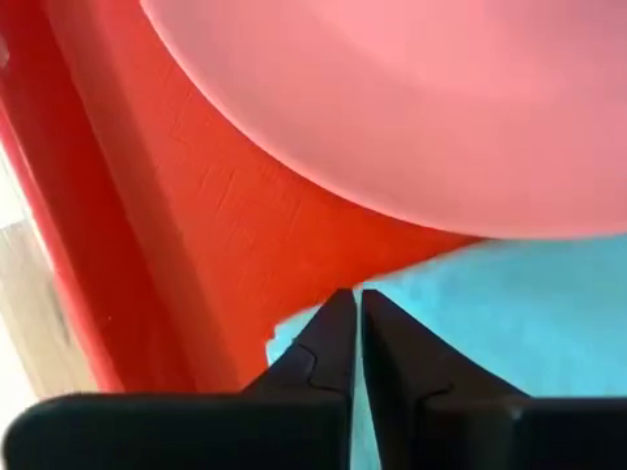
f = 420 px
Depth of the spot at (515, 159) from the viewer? 5.0 in
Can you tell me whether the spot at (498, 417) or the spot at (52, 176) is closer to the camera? the spot at (498, 417)
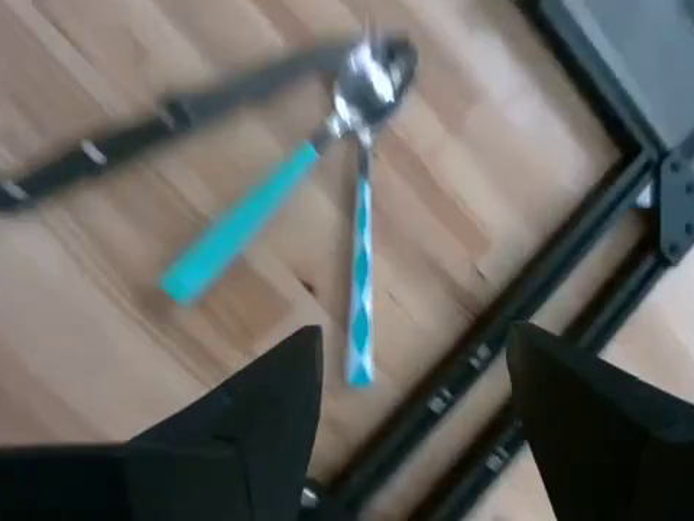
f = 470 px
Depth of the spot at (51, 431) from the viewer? 9.6 in
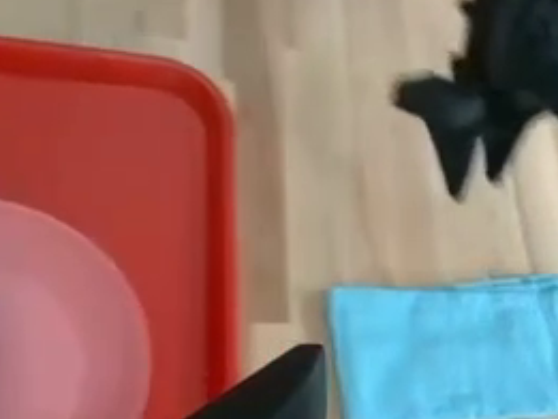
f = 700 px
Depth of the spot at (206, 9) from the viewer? 26.9 in
